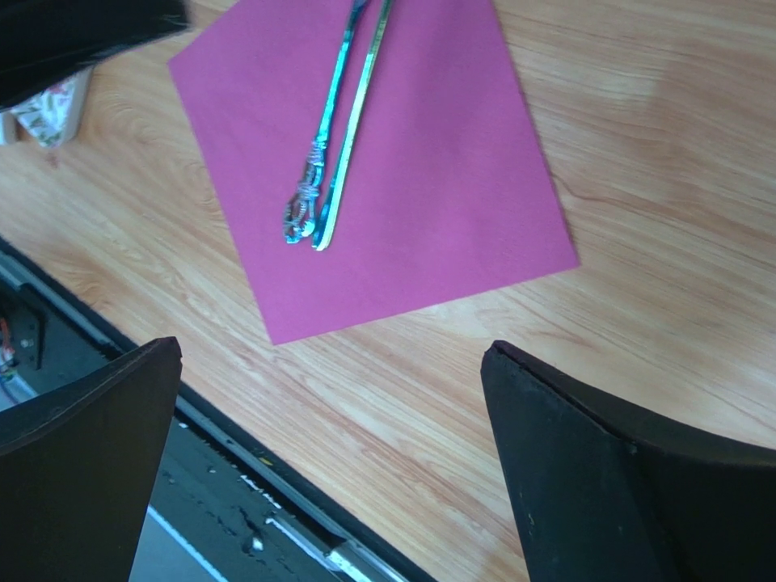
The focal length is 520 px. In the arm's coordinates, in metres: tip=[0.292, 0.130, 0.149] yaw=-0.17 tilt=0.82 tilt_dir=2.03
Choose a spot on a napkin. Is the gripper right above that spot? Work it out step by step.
Napkin: pixel (428, 183)
Where the gripper would land: (477, 265)
Offset right in the image ≈ -0.027 m
Offset up in the image ≈ 0.040 m
Image right, in the arm's axes = (cos(yaw), sin(yaw)) = (cos(-0.17), sin(-0.17)) = (0.986, -0.169)
Image up, in the arm's axes = (-sin(yaw), cos(yaw)) = (0.169, 0.986)
Move = offset right × image right + offset up × image up = -0.027 × (0.986, -0.169) + 0.040 × (0.169, 0.986) = (-0.020, 0.044) m
New position = tip + move = (0.292, 0.130) + (-0.020, 0.044) = (0.272, 0.174) m
Distance to move = √((-0.020)² + 0.044²) = 0.048 m
Lined up (within 0.02 m)? 0.048 ≥ 0.02, so no
